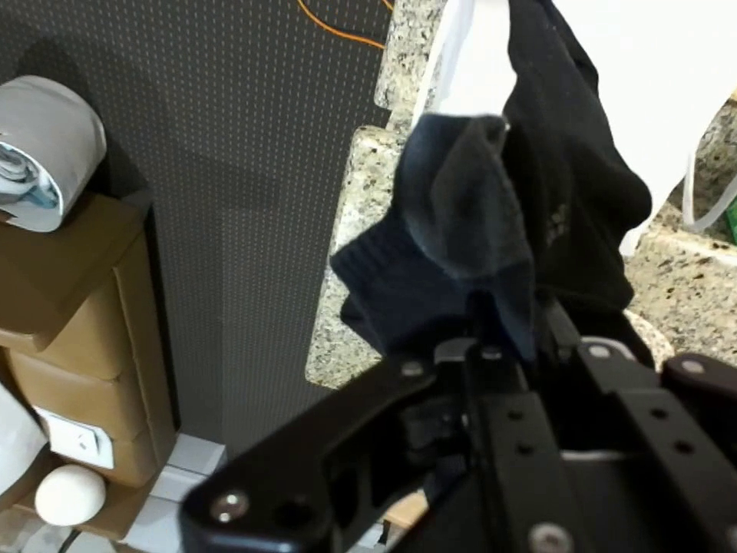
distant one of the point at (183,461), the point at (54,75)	The point at (183,461).
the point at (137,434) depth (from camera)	2.78 m.
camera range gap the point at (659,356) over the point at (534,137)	0.55 m.
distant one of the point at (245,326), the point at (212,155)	The point at (245,326).
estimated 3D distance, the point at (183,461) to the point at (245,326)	1.31 m.
